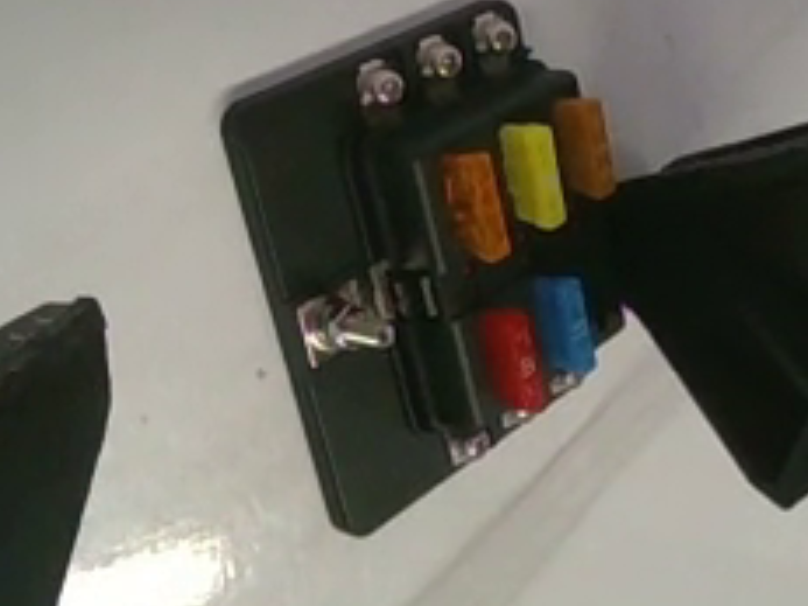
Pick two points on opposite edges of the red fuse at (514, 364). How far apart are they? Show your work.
Real size ~ 2.0 cm
Endpoints: (499, 311), (529, 412)
Apparent size = sqrt((529 - 499)**2 + (412 - 311)**2) = 105 px
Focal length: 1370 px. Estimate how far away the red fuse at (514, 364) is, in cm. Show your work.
Distance = focal length * real size / apparent size = 1370 * 2.0 / 105 = 26.1 cm
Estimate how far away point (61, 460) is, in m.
0.137
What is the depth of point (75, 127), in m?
0.208
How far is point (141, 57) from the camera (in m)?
0.215
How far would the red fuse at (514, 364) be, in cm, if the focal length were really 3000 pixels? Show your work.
Distance = focal length * real size / apparent size = 3000 * 2.0 / 105 = 57.1 cm
